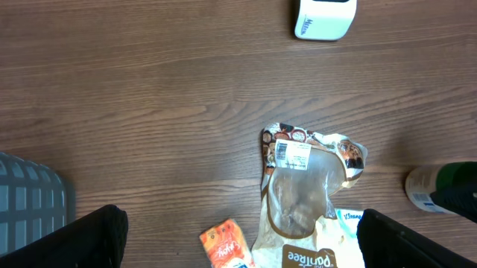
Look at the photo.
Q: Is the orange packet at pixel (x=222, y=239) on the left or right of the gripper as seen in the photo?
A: Left
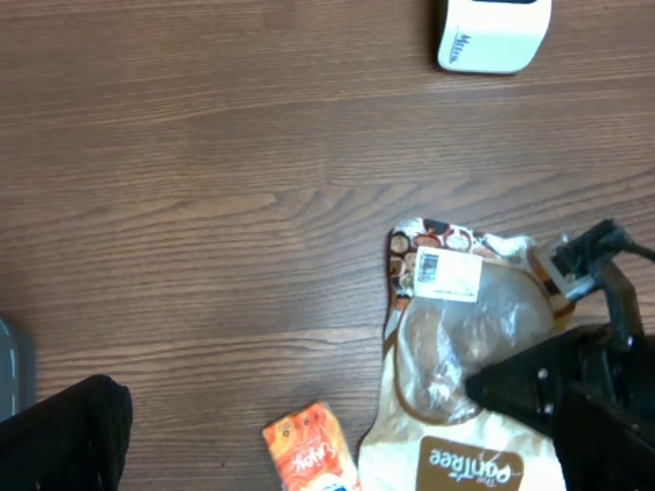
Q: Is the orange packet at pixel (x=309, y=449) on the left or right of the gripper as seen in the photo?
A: Left
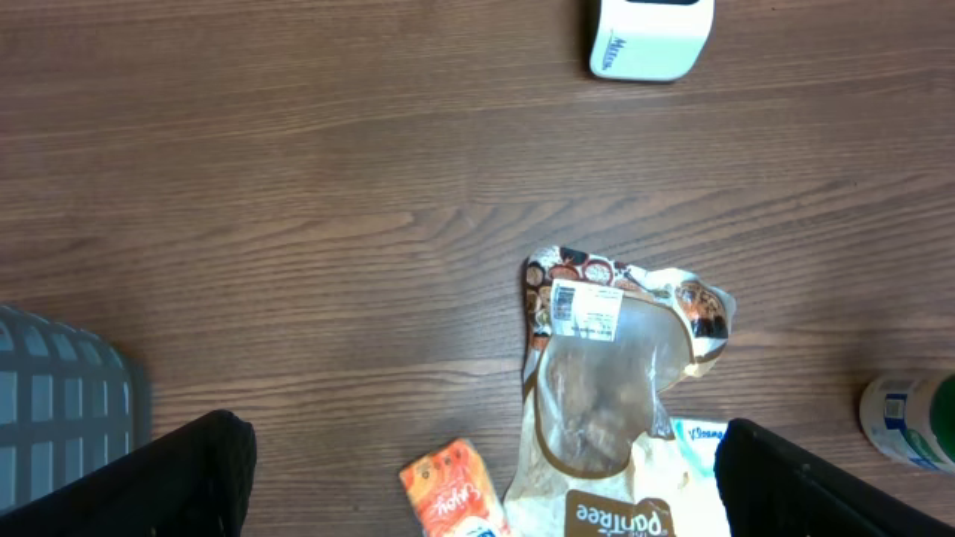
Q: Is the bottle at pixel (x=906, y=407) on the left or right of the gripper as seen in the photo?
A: Right
